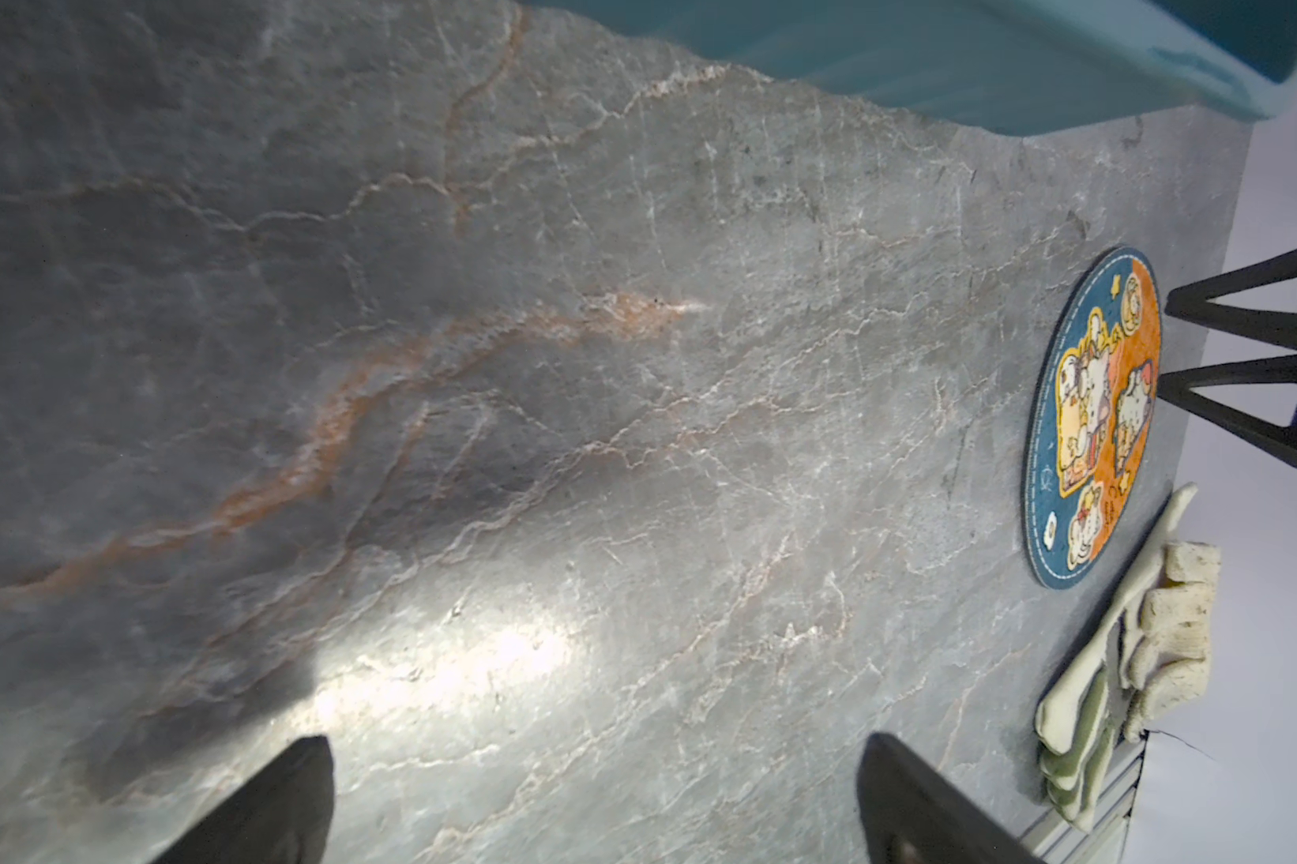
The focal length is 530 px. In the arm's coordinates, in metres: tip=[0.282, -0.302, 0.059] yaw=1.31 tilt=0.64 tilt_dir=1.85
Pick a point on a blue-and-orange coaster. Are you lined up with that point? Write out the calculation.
Blue-and-orange coaster: pixel (1099, 382)
Where the gripper would land if it went straight down: (488, 664)
Error right in the picture ≈ 0.351 m
Error up in the picture ≈ 0.058 m
Picture right, in the arm's axes = (cos(yaw), sin(yaw)) = (cos(1.31), sin(1.31)) = (0.258, 0.966)
Picture up, in the arm's axes = (-sin(yaw), cos(yaw)) = (-0.966, 0.258)
Move = error right × picture right + error up × picture up = 0.351 × (0.258, 0.966) + 0.058 × (-0.966, 0.258) = (0.035, 0.354) m
New position = tip + move = (0.282, -0.302) + (0.035, 0.354) = (0.317, 0.052) m
Length of the move = √(0.035² + 0.354²) = 0.356 m
Lined up (within 0.02 m)? 0.356 ≥ 0.02, so no
